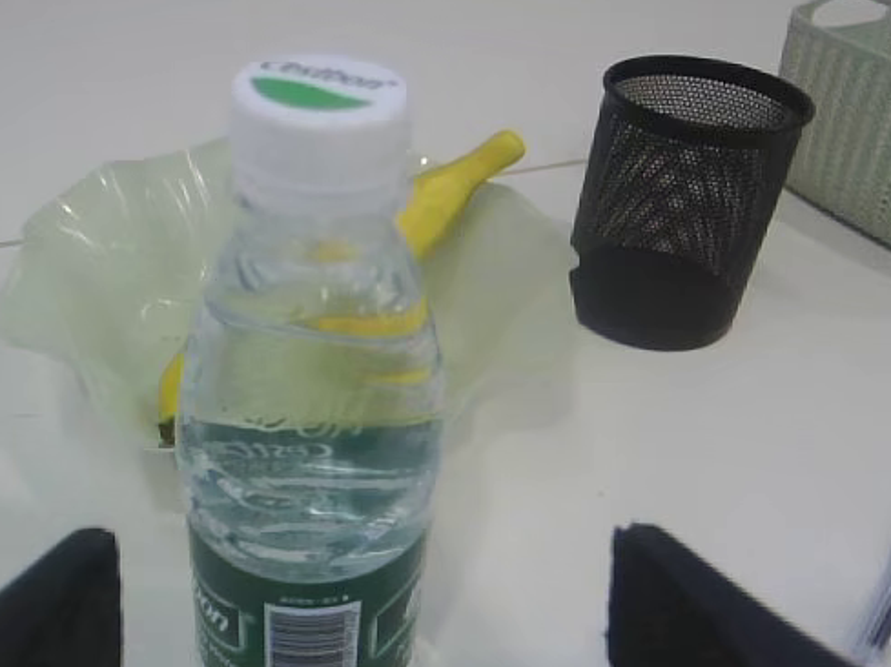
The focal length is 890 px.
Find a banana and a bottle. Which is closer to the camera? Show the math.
Banana: at (443, 190), depth ≈ 38.1 cm
Bottle: at (314, 387), depth ≈ 17.0 cm
Comparison: 17.0 < 38.1
Closer: bottle
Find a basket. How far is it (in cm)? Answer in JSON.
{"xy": [864, 153], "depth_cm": 46.9}
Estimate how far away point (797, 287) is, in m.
0.446
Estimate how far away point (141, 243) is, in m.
0.387
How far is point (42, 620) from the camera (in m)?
0.093
